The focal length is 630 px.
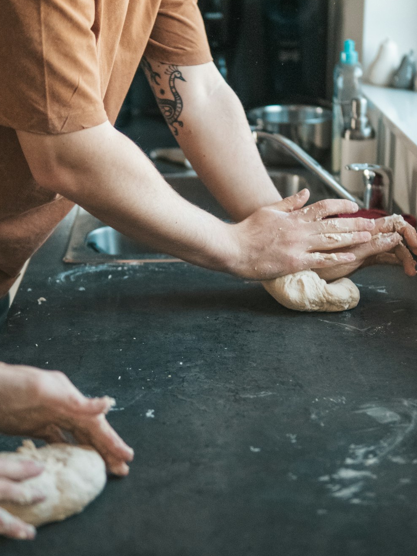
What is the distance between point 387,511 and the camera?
0.66 metres

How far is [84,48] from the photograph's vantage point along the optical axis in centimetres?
86

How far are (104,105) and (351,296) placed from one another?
2.04 feet

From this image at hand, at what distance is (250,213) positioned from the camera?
1.31 meters

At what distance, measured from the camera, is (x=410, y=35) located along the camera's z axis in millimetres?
1969

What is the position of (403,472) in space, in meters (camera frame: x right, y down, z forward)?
(0.22, 0.22, 0.72)

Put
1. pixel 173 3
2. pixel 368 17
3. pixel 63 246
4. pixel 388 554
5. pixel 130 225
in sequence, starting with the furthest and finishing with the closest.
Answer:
pixel 368 17 > pixel 63 246 > pixel 173 3 > pixel 130 225 > pixel 388 554

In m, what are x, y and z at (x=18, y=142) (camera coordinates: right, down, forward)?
(-0.32, -0.23, 1.05)

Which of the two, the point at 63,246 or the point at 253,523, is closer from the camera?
the point at 253,523

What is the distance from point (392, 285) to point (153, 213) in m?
0.53

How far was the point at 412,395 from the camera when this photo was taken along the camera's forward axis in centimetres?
87

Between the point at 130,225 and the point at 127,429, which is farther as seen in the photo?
the point at 130,225

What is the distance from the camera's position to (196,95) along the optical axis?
4.34ft

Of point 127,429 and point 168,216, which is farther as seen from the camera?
point 168,216

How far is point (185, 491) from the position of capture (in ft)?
2.28

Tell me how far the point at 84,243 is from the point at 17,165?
506mm

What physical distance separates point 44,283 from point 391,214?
853 mm

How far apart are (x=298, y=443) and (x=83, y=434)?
261 millimetres

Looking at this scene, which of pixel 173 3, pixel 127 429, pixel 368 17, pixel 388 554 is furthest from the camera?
pixel 368 17

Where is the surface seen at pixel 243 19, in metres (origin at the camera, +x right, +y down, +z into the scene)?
(0.12, -0.92, 2.23)

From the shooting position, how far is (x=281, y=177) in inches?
78.1

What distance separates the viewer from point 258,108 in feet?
7.30

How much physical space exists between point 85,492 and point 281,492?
215 millimetres
